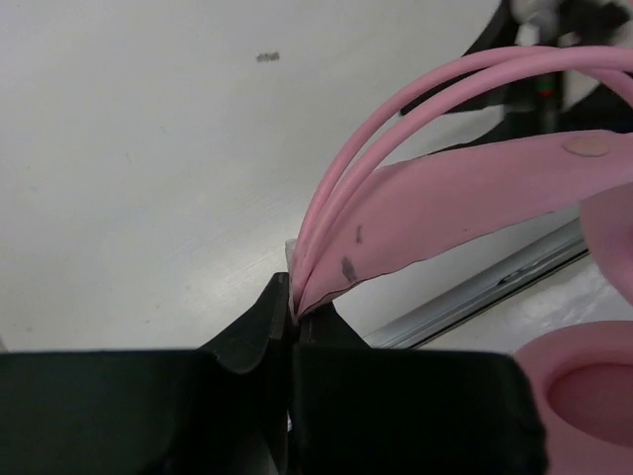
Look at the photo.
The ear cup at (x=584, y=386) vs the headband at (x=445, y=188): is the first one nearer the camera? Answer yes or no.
no
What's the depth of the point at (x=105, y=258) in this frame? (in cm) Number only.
54.4
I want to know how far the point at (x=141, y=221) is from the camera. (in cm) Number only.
53.9
